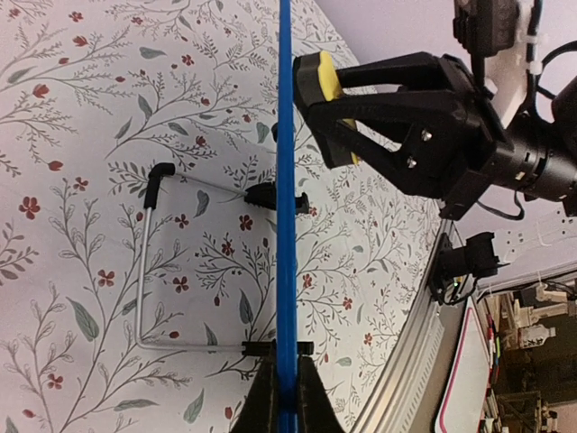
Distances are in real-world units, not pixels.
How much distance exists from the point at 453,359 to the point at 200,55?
28.09 inches

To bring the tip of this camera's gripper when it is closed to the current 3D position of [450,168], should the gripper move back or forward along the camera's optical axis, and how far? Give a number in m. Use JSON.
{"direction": "forward", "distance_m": 0.057}

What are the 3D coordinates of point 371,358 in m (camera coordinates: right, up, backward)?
(0.114, -0.193, -0.366)

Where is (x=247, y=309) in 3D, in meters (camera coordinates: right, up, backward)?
(-0.035, -0.089, -0.271)

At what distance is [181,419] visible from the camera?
0.639 feet

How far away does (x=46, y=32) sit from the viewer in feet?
0.66

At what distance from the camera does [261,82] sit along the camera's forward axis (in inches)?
15.28

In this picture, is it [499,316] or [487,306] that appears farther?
[499,316]

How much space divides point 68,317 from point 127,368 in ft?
0.18

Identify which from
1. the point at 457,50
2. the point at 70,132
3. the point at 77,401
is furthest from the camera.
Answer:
the point at 457,50

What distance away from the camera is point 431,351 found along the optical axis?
1.577 feet

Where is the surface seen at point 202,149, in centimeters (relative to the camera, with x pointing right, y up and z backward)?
(-8.3, 6.2, -29.3)

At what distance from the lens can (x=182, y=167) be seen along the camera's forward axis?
272 mm

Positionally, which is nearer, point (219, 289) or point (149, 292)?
point (149, 292)

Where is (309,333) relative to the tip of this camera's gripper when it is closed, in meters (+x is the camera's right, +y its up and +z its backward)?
(0.025, -0.077, -0.217)

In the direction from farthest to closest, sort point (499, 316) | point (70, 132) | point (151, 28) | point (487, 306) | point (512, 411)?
point (512, 411) → point (499, 316) → point (487, 306) → point (151, 28) → point (70, 132)

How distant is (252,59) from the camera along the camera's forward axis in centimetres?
39.4

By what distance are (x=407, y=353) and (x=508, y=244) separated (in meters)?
0.28

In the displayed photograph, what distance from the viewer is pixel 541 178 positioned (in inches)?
6.02

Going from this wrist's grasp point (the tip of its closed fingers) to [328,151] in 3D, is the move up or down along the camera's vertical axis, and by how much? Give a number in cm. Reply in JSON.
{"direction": "up", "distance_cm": 8.9}

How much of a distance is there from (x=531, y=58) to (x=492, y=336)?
39.80 inches

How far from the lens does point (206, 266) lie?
0.26m

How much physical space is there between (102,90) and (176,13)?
0.570 feet

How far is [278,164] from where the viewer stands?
101 millimetres

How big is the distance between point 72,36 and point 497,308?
1.34 m

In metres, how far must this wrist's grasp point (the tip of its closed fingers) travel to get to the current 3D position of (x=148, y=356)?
0.16
